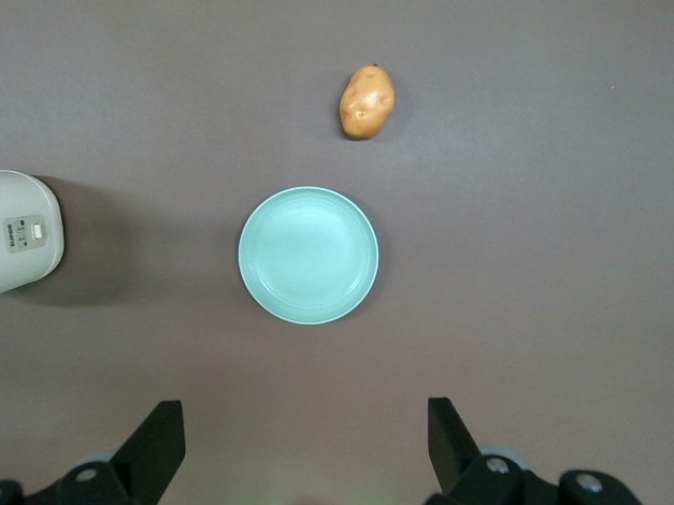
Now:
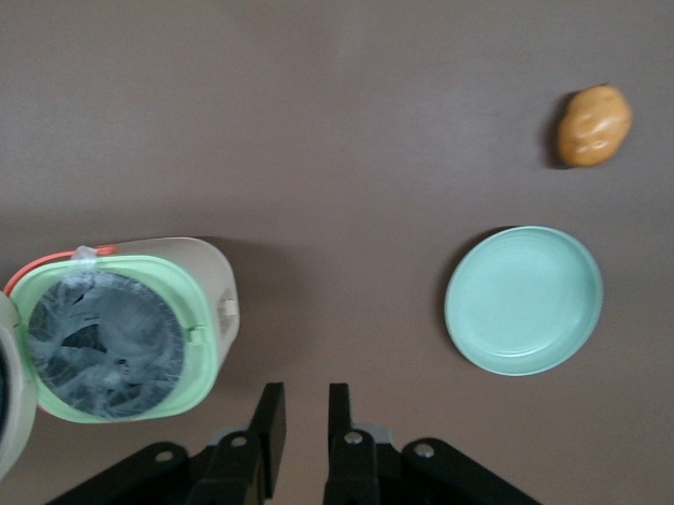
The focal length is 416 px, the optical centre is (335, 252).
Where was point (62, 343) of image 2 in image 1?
out of view
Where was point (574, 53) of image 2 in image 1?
[361, 38]
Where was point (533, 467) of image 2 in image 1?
[331, 416]
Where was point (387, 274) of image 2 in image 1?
[197, 223]
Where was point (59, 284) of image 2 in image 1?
out of view
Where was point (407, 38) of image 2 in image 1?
[216, 15]
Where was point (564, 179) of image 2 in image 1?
[354, 150]
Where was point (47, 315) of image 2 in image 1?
out of view
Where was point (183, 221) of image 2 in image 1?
[22, 161]
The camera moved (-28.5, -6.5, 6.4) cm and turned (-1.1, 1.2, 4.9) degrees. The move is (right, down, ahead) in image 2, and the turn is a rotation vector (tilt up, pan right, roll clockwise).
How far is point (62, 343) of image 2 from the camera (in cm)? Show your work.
In image 1: out of view, so can't triangulate
Estimated depth ≈ 35.3 cm
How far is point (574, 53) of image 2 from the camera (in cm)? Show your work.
In image 1: (361, 38)
Lens distortion: small
Corrected for the turn = (361, 38) rotated by (1.1, -1.2, -4.9) degrees = (334, 27)
Disparity in x = 334 − 574 = -240 px
Pixels from centre = 334 − 335 = -1 px
Depth = (focal length × move right − pixels from centre × move ahead) ÷ disparity = (416 × (-28.5) − (-1) × 6.4) ÷ (-240) = (-11856 − (-6.4)) ÷ (-240) = -11849.6 ÷ (-240) = 49.4 cm
